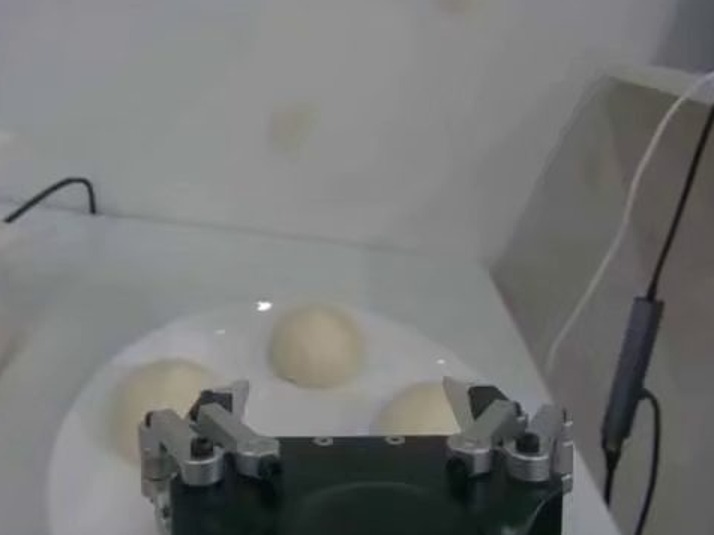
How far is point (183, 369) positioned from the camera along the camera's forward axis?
1.231 feet

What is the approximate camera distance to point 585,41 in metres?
0.555

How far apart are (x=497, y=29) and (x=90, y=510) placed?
0.573 meters

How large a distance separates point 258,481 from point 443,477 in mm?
54

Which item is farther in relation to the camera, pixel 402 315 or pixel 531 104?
pixel 531 104

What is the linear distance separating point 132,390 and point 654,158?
615 mm

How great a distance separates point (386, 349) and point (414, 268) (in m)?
0.197

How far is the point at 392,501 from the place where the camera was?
0.134 metres

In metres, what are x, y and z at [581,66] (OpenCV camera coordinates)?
(0.248, -0.223, 0.566)

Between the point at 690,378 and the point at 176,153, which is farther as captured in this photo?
the point at 690,378

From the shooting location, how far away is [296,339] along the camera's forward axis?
0.437 meters

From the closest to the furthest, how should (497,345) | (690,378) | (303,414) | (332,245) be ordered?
1. (303,414)
2. (497,345)
3. (332,245)
4. (690,378)

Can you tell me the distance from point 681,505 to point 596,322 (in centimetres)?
44.0

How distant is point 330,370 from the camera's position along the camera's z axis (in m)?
0.419

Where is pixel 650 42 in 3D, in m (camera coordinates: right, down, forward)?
(0.318, -0.244, 0.559)

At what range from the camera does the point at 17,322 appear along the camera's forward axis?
0.426m

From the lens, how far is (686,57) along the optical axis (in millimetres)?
569

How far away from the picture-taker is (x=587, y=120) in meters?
0.592

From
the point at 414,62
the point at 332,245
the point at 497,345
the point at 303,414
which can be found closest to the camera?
the point at 303,414

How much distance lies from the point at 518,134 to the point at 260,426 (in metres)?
0.446

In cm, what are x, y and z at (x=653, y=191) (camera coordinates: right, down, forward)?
(35.8, -9.2, 62.2)

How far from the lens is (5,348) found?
15.37 inches
